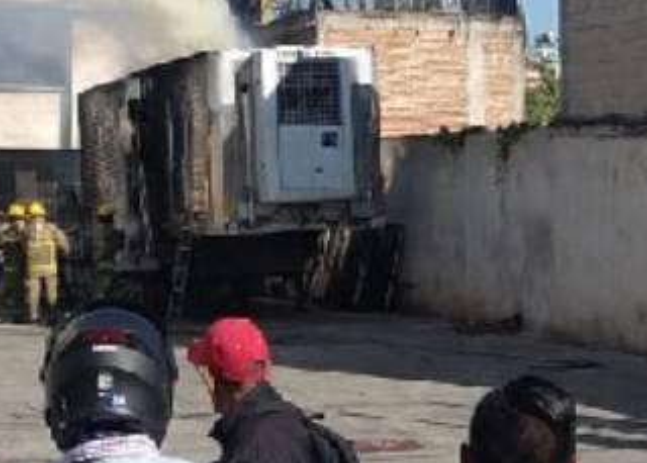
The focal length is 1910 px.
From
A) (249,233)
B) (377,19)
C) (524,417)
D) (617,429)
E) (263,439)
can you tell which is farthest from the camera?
(377,19)

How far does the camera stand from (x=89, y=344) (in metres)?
3.49

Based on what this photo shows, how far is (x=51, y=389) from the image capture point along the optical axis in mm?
3519

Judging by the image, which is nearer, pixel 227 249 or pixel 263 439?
pixel 263 439

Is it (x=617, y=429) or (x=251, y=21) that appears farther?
(x=251, y=21)

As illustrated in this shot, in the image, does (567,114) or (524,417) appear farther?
(567,114)

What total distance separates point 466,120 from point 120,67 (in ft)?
27.9

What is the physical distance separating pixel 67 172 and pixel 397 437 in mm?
30216

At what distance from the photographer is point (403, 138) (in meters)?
27.1

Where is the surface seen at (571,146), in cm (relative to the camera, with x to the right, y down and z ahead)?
(285, -98, 2212)

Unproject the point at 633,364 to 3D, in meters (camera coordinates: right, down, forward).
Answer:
(3.17, 1.36, 19.70)

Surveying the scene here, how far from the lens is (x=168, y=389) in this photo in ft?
11.7

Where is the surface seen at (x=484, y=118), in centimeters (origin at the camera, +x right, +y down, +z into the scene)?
(327, -230, 3890)

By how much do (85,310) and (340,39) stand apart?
34.3 metres

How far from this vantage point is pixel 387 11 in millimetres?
39240

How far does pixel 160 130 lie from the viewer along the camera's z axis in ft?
85.5

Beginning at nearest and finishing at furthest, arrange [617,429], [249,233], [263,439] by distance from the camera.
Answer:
[263,439], [617,429], [249,233]

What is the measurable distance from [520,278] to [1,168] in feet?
73.9

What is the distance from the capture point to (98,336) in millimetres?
3497

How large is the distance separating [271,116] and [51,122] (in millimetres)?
19374

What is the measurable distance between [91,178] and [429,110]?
11126 millimetres

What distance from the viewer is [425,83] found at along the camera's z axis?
127ft

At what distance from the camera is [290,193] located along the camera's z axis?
24.1 m
